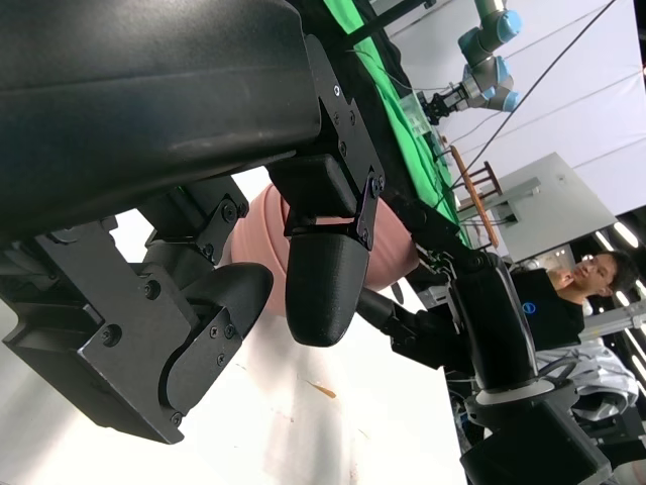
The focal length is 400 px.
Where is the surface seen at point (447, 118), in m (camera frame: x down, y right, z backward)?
(-0.697, 0.670, -2.246)

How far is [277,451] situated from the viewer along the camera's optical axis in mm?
282

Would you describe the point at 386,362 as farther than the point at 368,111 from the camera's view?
No

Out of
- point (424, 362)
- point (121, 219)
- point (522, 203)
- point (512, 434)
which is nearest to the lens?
point (512, 434)

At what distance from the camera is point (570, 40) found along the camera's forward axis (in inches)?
79.69

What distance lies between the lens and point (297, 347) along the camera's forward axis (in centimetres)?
36.3

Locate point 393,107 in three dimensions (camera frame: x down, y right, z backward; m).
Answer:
(-0.339, 0.162, -1.003)

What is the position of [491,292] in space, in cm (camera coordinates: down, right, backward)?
(2.9, 9.6, -23.6)

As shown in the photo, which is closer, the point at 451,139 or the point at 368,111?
the point at 368,111

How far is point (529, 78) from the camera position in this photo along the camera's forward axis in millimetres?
2141

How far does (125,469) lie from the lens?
0.186m

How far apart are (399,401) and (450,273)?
0.331 metres

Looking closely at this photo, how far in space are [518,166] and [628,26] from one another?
84.1 centimetres

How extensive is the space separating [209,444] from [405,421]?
0.342 metres

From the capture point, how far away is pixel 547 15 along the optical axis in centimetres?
196.8

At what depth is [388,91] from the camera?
975mm

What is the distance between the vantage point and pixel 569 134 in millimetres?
2336

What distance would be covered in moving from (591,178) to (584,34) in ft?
2.833

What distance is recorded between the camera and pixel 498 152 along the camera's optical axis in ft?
7.939

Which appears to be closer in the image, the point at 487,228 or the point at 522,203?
the point at 487,228

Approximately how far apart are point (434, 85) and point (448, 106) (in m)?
0.868

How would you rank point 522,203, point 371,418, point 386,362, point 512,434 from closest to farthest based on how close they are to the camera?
point 512,434 < point 371,418 < point 386,362 < point 522,203

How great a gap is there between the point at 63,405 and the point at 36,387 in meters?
0.014
